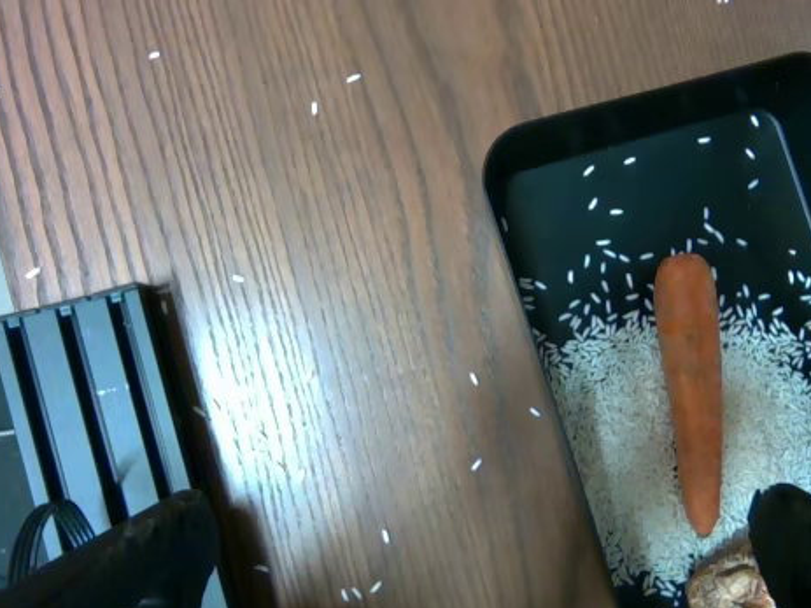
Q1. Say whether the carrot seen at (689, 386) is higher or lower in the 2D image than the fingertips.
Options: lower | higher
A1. higher

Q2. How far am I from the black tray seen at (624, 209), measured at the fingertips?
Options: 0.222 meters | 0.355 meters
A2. 0.222 meters

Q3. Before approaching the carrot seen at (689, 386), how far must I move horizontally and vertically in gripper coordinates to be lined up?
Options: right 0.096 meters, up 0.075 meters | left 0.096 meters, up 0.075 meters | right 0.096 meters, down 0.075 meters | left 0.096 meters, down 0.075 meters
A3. right 0.096 meters, down 0.075 meters

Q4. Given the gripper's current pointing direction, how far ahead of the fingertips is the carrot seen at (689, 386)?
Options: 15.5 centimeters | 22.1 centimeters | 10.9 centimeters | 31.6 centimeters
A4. 15.5 centimeters

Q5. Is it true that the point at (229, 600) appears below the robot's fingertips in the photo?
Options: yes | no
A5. yes

